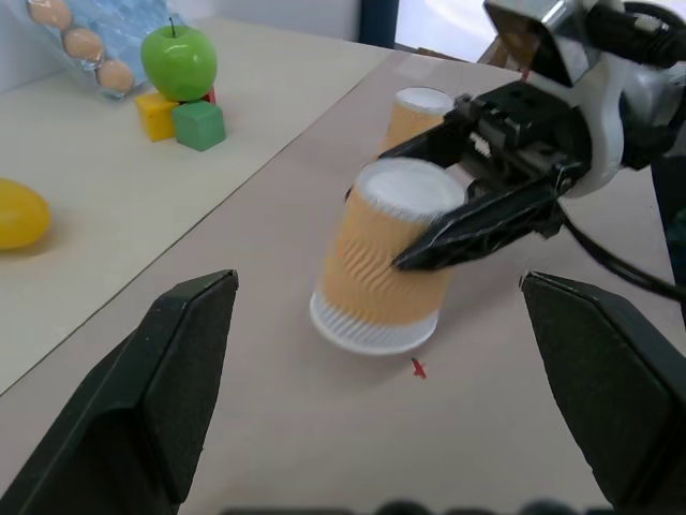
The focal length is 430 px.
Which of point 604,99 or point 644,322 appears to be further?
point 604,99

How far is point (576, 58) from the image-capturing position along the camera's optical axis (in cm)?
18.5

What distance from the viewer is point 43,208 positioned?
335 millimetres

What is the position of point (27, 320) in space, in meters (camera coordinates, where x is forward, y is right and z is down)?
(0.288, -0.214, 0.042)

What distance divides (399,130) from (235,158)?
0.177 m

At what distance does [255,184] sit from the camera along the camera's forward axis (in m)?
0.422

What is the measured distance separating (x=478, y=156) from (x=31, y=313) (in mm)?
311

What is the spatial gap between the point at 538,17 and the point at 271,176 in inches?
11.95

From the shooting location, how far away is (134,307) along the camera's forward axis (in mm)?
301

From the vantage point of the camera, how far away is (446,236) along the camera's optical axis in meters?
0.190

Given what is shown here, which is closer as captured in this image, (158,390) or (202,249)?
(158,390)

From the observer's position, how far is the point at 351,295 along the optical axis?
230mm

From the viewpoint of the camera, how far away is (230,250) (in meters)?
0.348

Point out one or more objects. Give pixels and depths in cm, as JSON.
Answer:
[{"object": "tan paper cup", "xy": [386, 259], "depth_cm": 20.8}]

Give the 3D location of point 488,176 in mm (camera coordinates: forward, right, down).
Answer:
(241, 82, -47)

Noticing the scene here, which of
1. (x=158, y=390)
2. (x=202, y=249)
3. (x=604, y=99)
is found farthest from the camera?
(x=202, y=249)

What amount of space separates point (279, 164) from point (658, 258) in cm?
35.9

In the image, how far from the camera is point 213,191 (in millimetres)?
409
